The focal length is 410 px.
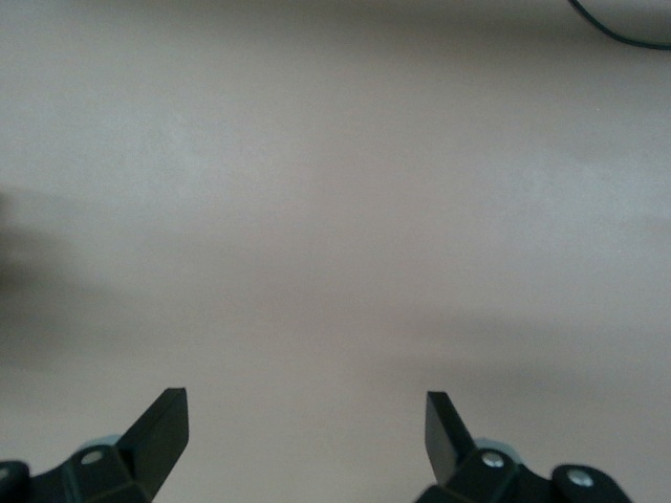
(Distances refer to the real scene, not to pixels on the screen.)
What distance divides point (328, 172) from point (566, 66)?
1.125 feet

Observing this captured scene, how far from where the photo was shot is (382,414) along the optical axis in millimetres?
567

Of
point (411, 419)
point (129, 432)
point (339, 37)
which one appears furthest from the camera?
point (411, 419)

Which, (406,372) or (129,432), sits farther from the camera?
(406,372)

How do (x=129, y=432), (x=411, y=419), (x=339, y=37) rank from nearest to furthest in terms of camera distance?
(x=129, y=432) < (x=339, y=37) < (x=411, y=419)

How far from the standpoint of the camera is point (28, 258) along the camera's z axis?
1.842ft

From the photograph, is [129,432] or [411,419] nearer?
[129,432]

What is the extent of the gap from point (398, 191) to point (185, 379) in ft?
1.303

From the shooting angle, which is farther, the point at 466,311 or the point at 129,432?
the point at 466,311

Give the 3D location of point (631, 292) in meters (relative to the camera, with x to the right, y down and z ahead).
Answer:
(0.401, 0.054, 0.549)

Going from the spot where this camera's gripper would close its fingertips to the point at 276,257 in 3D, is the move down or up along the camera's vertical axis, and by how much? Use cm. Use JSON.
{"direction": "up", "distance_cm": 5.4}

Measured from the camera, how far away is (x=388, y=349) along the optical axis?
1.840ft

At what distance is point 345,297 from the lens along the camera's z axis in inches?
21.92

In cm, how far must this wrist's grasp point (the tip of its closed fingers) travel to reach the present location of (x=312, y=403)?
43.3

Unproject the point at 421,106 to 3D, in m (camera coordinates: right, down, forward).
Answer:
(0.111, -0.195, 0.536)

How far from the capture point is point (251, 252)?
21.83 inches

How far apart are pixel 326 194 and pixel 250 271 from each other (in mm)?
149

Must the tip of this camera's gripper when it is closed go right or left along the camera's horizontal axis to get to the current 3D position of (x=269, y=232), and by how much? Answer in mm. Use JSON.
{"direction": "left", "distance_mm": 82}

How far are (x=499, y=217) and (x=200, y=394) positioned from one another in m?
0.481

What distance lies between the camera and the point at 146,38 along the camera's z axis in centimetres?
53.7

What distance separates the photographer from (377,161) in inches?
21.37

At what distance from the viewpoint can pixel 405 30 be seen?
0.530 m

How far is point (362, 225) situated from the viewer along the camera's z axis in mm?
549

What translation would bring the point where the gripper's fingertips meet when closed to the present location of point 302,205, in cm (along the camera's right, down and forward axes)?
(-3.7, -12.4, 38.5)

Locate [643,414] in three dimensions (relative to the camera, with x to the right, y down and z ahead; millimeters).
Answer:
(425, 225, 560)

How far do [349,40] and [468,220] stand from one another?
11.27 inches

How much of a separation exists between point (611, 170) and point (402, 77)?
307 millimetres
